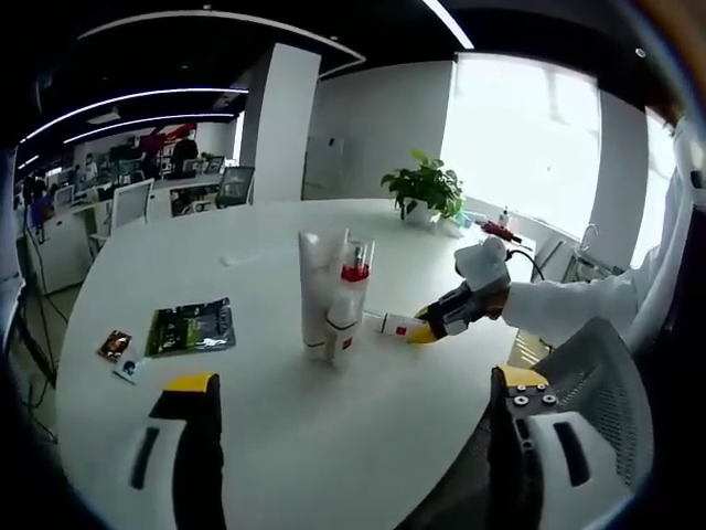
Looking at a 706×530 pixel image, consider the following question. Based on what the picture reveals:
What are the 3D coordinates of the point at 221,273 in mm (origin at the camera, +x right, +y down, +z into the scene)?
(-305, 18, 459)

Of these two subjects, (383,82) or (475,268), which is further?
(383,82)

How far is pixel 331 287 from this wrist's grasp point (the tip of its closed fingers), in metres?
0.141

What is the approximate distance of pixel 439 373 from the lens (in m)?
0.300

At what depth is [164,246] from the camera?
52.7cm

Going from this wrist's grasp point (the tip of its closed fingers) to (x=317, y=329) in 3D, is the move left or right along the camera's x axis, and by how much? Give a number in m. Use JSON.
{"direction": "left", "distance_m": 0.046}

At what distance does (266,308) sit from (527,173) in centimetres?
248.2

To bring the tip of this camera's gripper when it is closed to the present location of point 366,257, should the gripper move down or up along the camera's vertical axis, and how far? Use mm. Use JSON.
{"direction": "up", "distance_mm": 59}

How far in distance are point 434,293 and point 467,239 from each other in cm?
65.6

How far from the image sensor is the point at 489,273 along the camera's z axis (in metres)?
0.281

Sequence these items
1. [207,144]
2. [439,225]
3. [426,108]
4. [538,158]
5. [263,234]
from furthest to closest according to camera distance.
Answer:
[207,144], [426,108], [538,158], [439,225], [263,234]

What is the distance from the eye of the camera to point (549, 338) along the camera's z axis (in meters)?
0.251

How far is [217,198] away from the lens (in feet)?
6.329

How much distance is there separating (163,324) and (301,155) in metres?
2.946

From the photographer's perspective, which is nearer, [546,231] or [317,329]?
[317,329]

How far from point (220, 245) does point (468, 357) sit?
0.668 meters

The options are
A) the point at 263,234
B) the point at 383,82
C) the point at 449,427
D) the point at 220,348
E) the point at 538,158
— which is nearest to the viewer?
the point at 449,427

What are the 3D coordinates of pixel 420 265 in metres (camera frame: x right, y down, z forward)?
(0.184, 0.001, 0.654)

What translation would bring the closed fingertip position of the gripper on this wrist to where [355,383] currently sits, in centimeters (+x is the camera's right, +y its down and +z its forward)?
(0.1, 10.3, 14.9)

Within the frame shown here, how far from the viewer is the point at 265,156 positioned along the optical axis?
2.440m

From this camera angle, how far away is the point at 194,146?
9.962ft

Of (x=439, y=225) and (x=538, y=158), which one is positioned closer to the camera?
(x=439, y=225)

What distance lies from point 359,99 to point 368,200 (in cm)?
236.9

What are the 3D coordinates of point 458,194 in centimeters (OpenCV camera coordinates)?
(50.5, -34.9, 104.5)

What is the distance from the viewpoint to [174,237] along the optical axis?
1.946 ft

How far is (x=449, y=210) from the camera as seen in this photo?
1.044 metres

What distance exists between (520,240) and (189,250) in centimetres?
163.7
